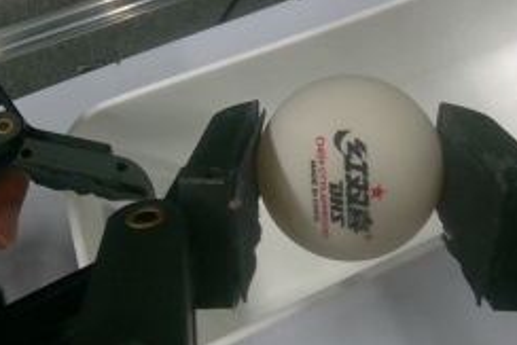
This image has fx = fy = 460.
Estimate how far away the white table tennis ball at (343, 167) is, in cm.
9.1
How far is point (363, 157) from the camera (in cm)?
8.4
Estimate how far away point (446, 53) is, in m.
0.260
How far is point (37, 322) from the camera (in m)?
0.064
